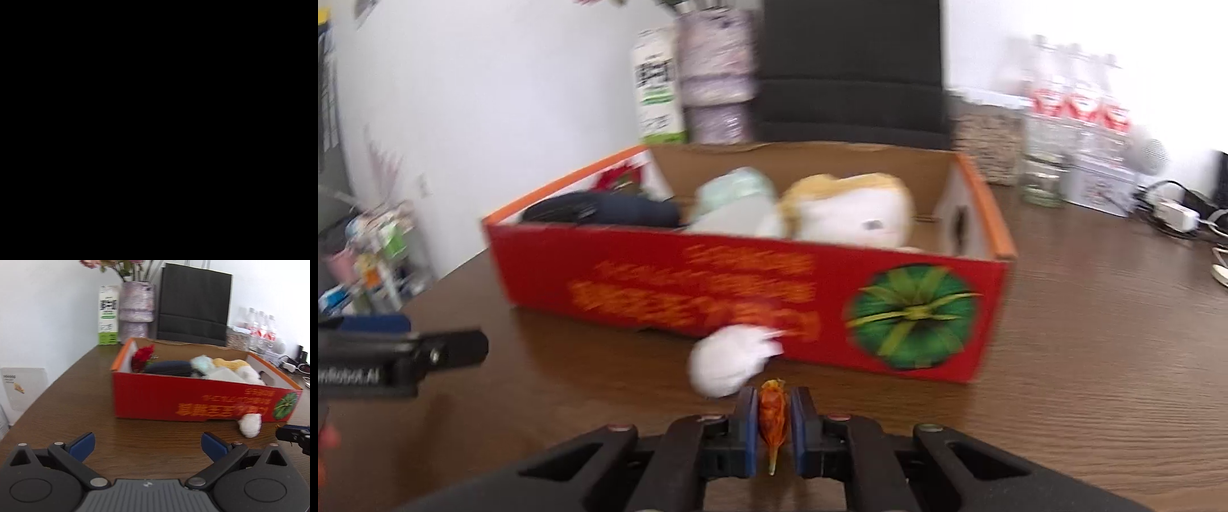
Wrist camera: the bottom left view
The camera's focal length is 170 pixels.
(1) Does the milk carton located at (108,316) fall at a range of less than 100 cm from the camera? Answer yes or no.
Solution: yes
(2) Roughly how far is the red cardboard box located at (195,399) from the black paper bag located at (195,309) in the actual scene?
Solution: 45.3 cm
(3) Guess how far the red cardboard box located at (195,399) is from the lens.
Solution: 21.5 cm
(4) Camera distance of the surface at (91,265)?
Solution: 37.8 cm
